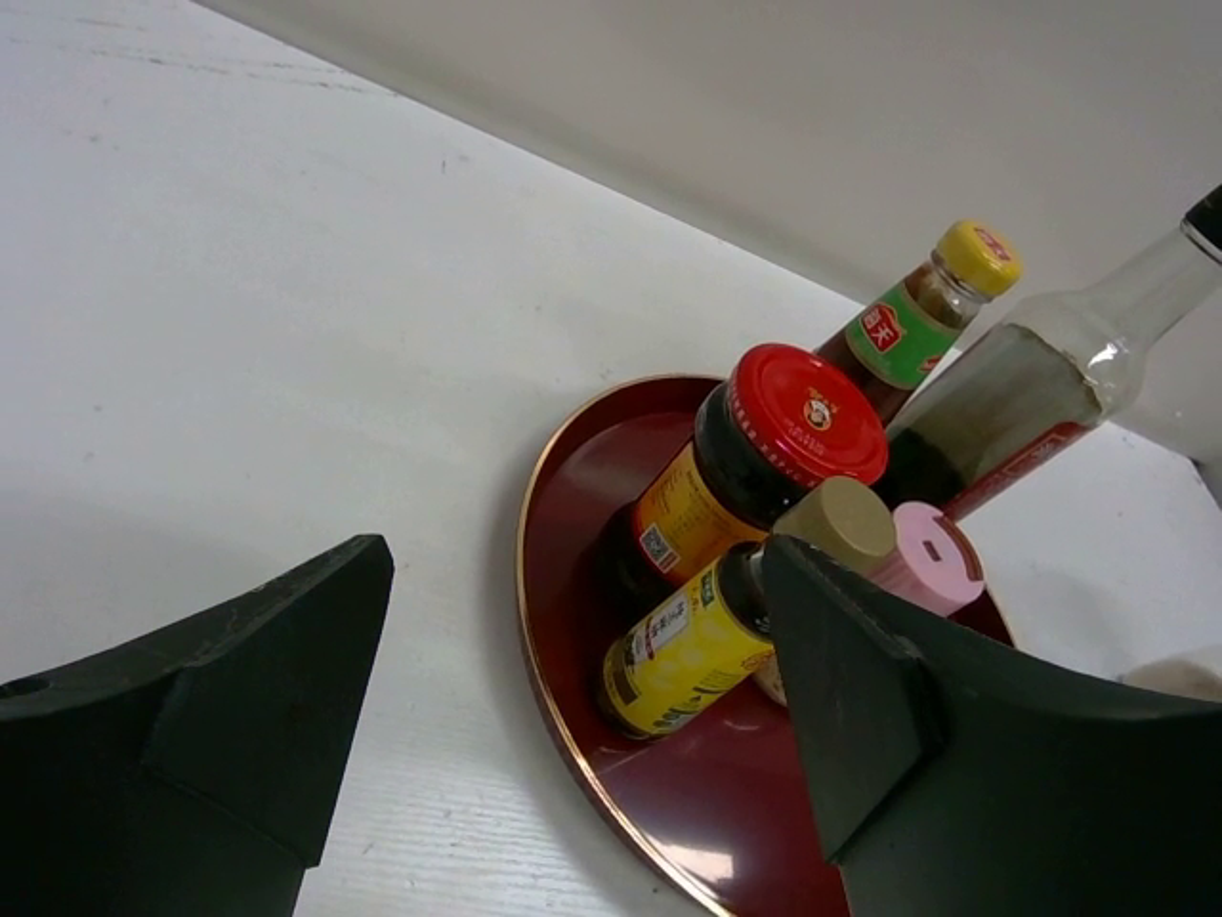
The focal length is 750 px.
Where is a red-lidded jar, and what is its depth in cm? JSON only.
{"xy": [787, 425], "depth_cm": 25.8}
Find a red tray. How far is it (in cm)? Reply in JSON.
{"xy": [707, 801], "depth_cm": 31.1}
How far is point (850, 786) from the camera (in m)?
0.098
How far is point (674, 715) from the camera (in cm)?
29.1
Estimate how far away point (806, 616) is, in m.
0.118
